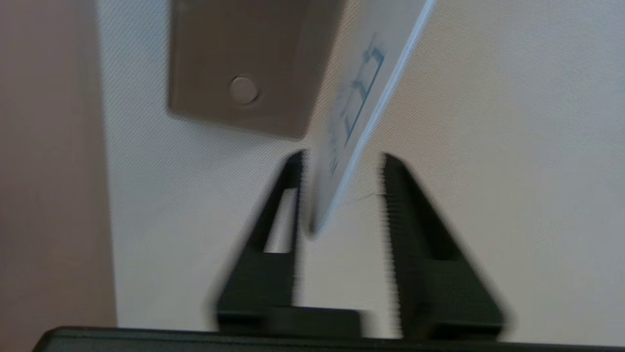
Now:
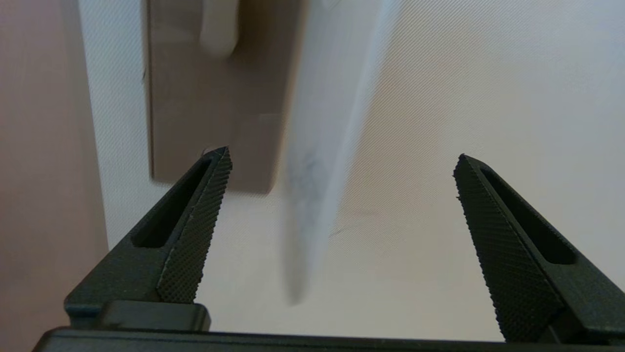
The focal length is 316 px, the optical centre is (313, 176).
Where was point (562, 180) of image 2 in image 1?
out of view
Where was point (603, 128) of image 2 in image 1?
out of view
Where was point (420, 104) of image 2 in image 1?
[486, 35]
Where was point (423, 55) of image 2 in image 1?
out of view
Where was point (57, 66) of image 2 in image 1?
out of view
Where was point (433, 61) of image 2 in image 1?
out of view
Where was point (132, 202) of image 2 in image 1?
[136, 143]
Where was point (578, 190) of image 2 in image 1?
out of view
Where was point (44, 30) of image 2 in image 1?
out of view
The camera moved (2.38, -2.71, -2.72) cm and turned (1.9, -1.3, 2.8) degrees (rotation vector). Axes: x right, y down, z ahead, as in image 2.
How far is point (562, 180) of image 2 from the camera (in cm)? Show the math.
Match in image 1: out of view, so can't triangulate
Estimated depth ≈ 21.2 cm
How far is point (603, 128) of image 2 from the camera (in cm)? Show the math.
Match in image 1: out of view, so can't triangulate
Estimated depth ≈ 19.5 cm
